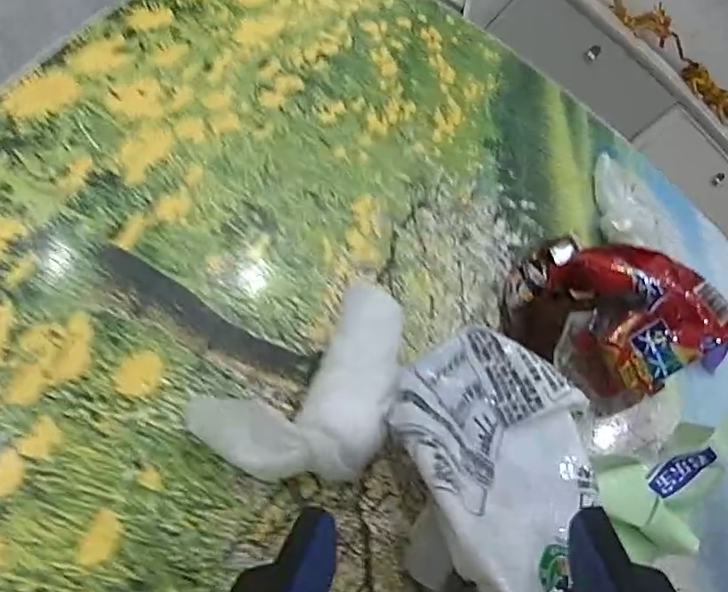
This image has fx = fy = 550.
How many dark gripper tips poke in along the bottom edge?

Two

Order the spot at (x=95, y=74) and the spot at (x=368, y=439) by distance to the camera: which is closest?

The spot at (x=368, y=439), I think.

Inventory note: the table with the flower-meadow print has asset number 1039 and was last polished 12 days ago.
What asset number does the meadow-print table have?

The table's asset number is 1039.

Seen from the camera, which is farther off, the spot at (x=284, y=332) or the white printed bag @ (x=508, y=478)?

The spot at (x=284, y=332) is more distant.

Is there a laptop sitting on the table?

No, there isn't.

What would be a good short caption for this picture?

Crumpled wrappers on a flowery tabletop

